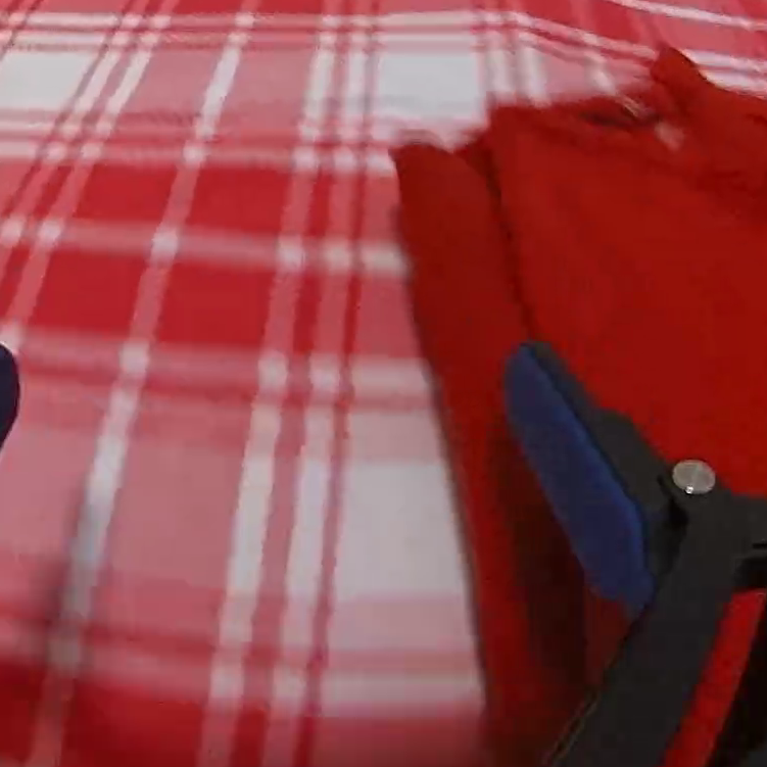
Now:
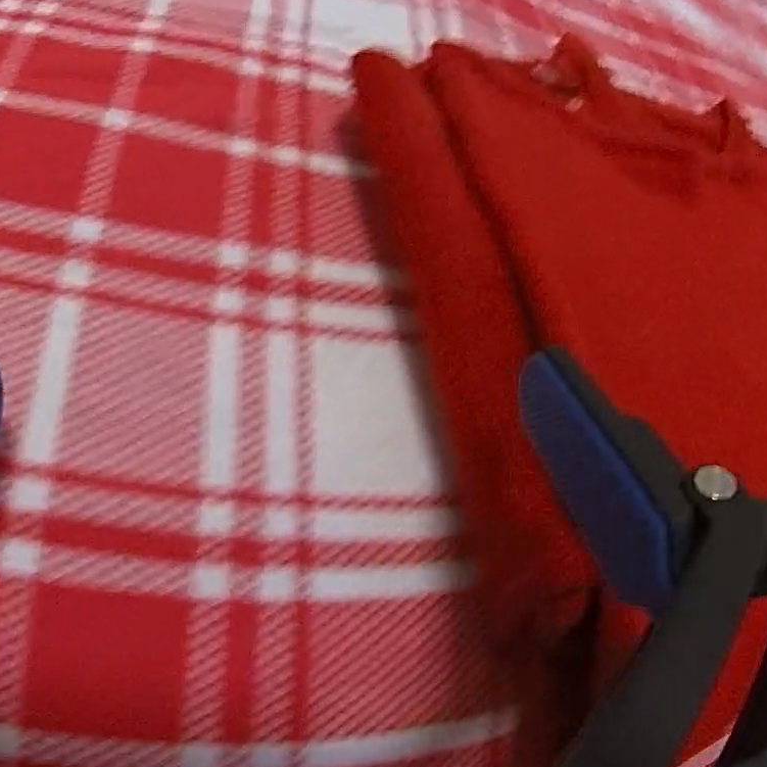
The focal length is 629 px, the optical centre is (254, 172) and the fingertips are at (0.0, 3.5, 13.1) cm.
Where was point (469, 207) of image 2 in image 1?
[523, 291]
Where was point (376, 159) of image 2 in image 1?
[420, 254]
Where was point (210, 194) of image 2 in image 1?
[254, 311]
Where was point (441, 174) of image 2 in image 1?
[490, 259]
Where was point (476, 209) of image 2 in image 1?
[531, 292]
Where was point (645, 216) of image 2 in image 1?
[742, 261]
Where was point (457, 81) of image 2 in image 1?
[509, 149]
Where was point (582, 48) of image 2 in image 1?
[674, 61]
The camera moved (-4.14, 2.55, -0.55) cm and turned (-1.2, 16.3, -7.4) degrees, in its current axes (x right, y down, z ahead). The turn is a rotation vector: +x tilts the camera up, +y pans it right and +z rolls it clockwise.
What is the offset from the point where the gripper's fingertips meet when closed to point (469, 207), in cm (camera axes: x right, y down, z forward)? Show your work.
Same point in image 1: (523, 291)
Lens distortion: large, but it mostly cancels out here
Corrected for the turn = (523, 291) rotated by (1.2, -16.3, 7.4) degrees = (314, 290)
Disparity in x = 314 - 469 = -155 px
Pixels from centre = 314 - 254 = 60 px
Depth = (focal length · move right - pixels from centre · move ahead) / disparity = (629 · (-4.14) - 60 · (-0.55)) / (-155) = (-2604.06 - (-33)) / (-155) = -2571.06 / (-155) = 16.6 cm
Right of the camera ≈ 5.9 cm
Down from the camera ≈ 1.0 cm
From the fingertips = (right, down, depth) - fingertips = (5.9, 1.0, 16.6) - (0.0, 3.5, 13.1) = (5.9, -2.5, 3.5) cm
Would closing now pinch that exact spot? no
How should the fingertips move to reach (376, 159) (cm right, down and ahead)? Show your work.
Same point in image 1: (420, 254)
Lens distortion: small
Corrected for the turn = (420, 254) rotated by (1.2, -16.3, 7.4) degrees = (227, 247)
Disparity in x = 227 - 376 = -149 px
Pixels from centre = 227 - 254 = -27 px
Depth = (focal length · move right - pixels from centre · move ahead) / disparity = (629 · (-4.14) - (-27) · (-0.55)) / (-149) = (-2604.06 - 14.85) / (-149) = -2618.91 / (-149) = 17.6 cm
Right of the camera = (x - centre x) · depth / focal length = (376 - 254) · 17.6 / 629 = 3.4 cm
Down from the camera = (y - centre y) · depth / focal length = (159 - 172) · 17.6 / 629 = -0.4 cm
From the fingertips = (right, down, depth) - fingertips = (3.4, -0.4, 17.6) - (0.0, 3.5, 13.1) = (3.4, -3.9, 4.5) cm
Would closing now pinch that exact spot? no
